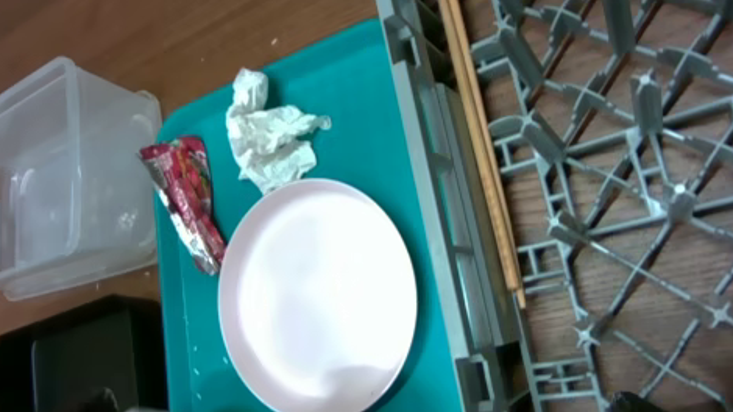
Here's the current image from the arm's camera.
The camera's distance to pixel (604, 372) comes out to 0.294 meters.
From the lens, pixel (627, 322) is about 0.292 meters away.
In camera coordinates, pixel (332, 367) has a depth of 0.389 meters.
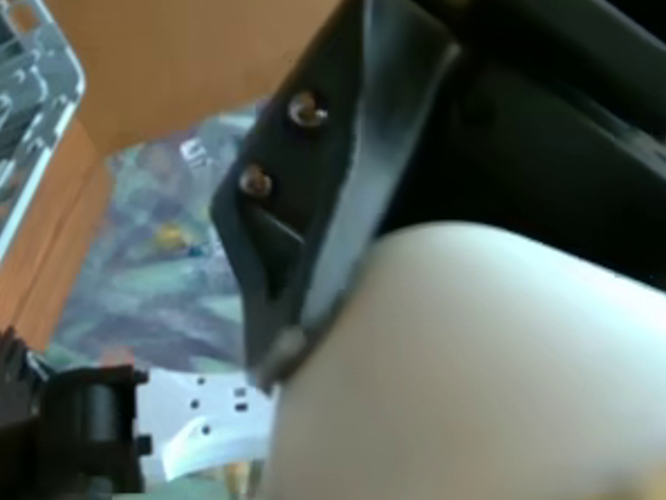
The camera's distance to pixel (454, 339) comes out to 0.094 meters.
From the lens, pixel (501, 422) is about 0.078 meters away.
In camera coordinates, pixel (649, 36) has a depth of 0.157 meters.
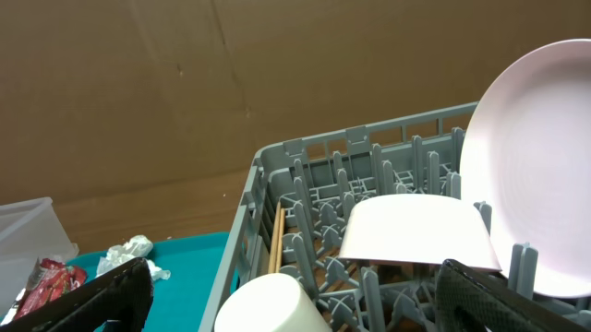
The camera's distance to pixel (265, 58) comes out to 0.552 meters.
From the lens, pixel (518, 120) is about 0.265 meters away.
In camera coordinates, pixel (496, 97) has a depth of 0.278 meters.
